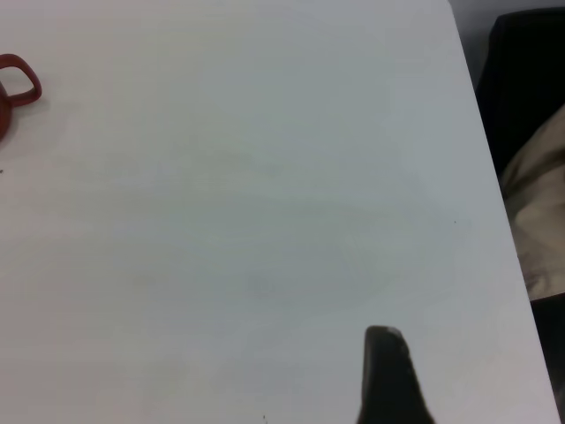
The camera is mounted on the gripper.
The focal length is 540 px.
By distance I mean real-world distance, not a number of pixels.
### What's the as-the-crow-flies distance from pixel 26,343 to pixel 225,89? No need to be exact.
~322mm

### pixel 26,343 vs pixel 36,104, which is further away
The more distant is pixel 36,104.

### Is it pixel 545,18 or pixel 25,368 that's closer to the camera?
Pixel 25,368 is nearer the lens.

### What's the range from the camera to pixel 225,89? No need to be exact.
591mm or so.

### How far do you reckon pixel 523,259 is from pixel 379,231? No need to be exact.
I'd say 268mm.

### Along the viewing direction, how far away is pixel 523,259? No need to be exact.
Estimated at 675mm.

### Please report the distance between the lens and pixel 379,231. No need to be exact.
It's roughly 512mm from the lens.

